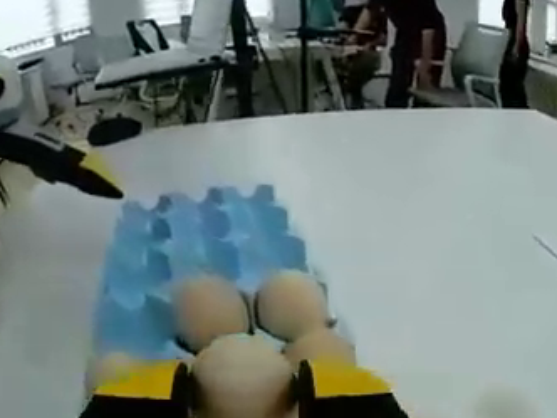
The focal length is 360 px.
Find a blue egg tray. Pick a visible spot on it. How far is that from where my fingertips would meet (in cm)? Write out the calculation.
Where the fingertips would meet: at (271, 341), depth ≈ 12.8 cm
Blue egg tray: at (239, 235), depth ≈ 25.3 cm
Ahead = object depth − fingertip depth = 25.3 − 12.8 = 12.5 cm
Right of the fingertips ≈ -1.3 cm
Down from the fingertips ≈ -2.7 cm
Straight-line distance = √(ahead² + right² + down²) = √(12.5² + (-1.3)² + (-2.7)²) = 12.9 cm
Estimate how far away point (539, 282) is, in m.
0.219
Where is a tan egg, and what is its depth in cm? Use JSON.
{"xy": [245, 403], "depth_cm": 9.0}
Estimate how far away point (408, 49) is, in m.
1.985
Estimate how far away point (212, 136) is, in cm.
56.2
